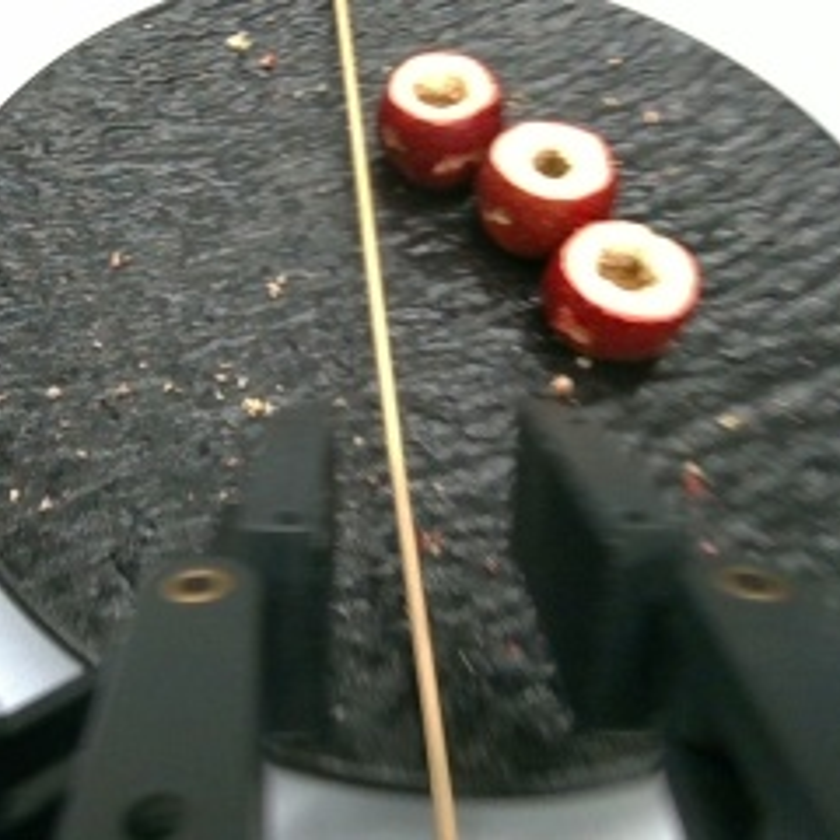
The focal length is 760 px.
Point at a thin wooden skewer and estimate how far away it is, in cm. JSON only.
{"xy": [435, 754], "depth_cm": 10.8}
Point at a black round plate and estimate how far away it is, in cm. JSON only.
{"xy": [148, 197], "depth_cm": 17.1}
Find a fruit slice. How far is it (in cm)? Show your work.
Position in the image: (551, 176)
Opposite edges: (477, 190), (614, 190)
Span in pixels = 614 − 477 = 137 px
True span ≈ 2.9 cm
Depth = focal length × true span / span in pixels = 760 × 2.9 / 137 = 16.1 cm
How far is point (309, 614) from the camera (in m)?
0.075
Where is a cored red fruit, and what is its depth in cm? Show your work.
Position in the image: (621, 278)
Opposite edges: (544, 290), (698, 290)
Span in pixels = 698 − 544 = 154 px
True span ≈ 3.0 cm
Depth = focal length × true span / span in pixels = 760 × 3.0 / 154 = 14.8 cm
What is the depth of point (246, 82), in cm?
19.1
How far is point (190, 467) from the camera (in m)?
0.139
